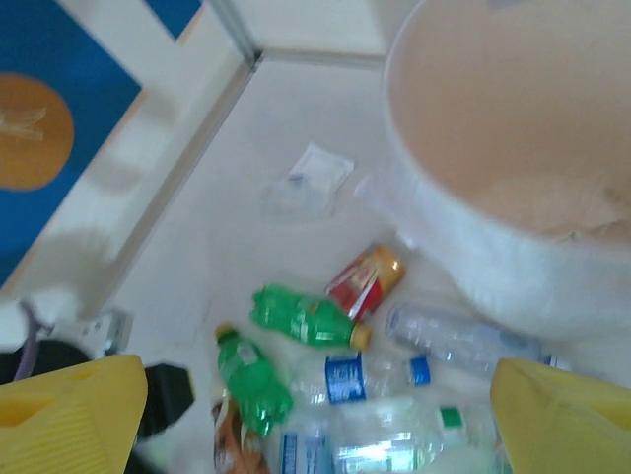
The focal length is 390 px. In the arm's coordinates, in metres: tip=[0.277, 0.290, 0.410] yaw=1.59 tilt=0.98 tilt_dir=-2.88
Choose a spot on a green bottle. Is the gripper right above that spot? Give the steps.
Green bottle: at (312, 320)
Spot straight below the gripper: (434, 421)
Offset right in the picture ~ -0.127 m
Offset up in the picture ~ 0.108 m
Picture right, in the arm's axes = (cos(yaw), sin(yaw)) = (cos(1.59), sin(1.59)) = (-0.019, 1.000)
Picture up, in the arm's axes = (-sin(yaw), cos(yaw)) = (-1.000, -0.019)
Move = offset right * picture right + offset up * picture up = -0.127 * (-0.019, 1.000) + 0.108 * (-1.000, -0.019) = (-0.106, -0.129) m
Goal = tip + move = (0.277, 0.290) + (-0.106, -0.129) = (0.171, 0.161) m
Length of the move = sqrt((-0.106)**2 + (-0.129)**2) = 0.167 m
Lined up (within 0.02 m)? 0.167 >= 0.02, so no
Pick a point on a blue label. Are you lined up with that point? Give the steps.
Blue label: at (342, 372)
Spot straight below the gripper: (434, 421)
Offset right in the picture ~ -0.091 m
Offset up in the picture ~ 0.048 m
Picture right, in the arm's axes = (cos(yaw), sin(yaw)) = (cos(1.59), sin(1.59)) = (-0.019, 1.000)
Picture up, in the arm's axes = (-sin(yaw), cos(yaw)) = (-1.000, -0.019)
Move = offset right * picture right + offset up * picture up = -0.091 * (-0.019, 1.000) + 0.048 * (-1.000, -0.019) = (-0.046, -0.092) m
Goal = tip + move = (0.277, 0.290) + (-0.046, -0.092) = (0.231, 0.198) m
Length of the move = sqrt((-0.046)**2 + (-0.092)**2) = 0.103 m
Lined up (within 0.02 m)? 0.103 >= 0.02, so no
